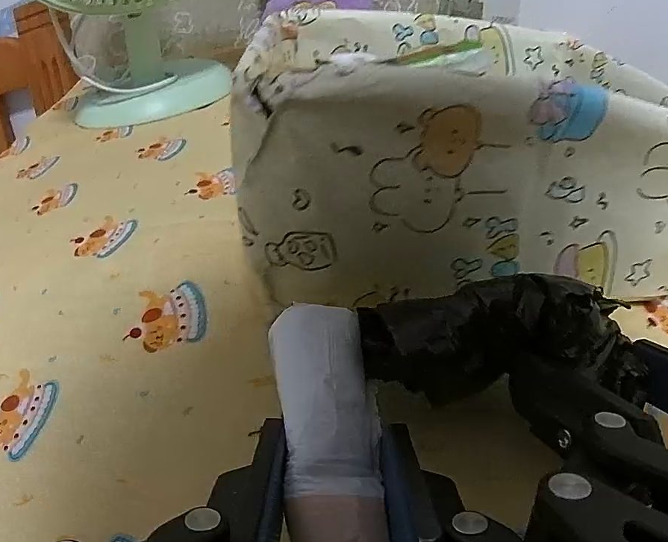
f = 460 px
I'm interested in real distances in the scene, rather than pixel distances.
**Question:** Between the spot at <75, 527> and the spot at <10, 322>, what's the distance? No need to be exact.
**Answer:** 5 inches

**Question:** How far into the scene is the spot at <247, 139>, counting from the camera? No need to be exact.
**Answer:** 5 inches

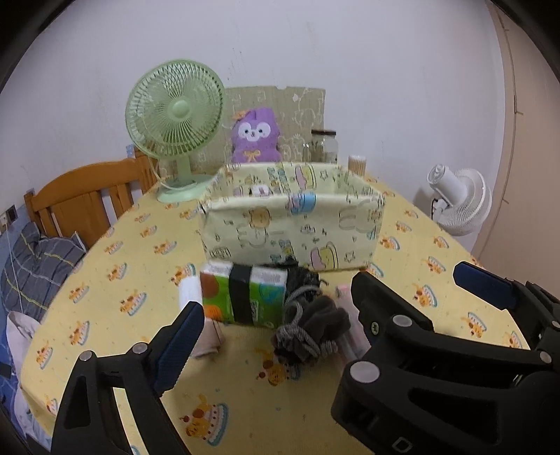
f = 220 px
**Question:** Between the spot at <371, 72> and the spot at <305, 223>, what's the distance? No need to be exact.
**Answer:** 27 inches

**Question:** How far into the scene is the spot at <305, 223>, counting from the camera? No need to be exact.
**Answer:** 8 inches

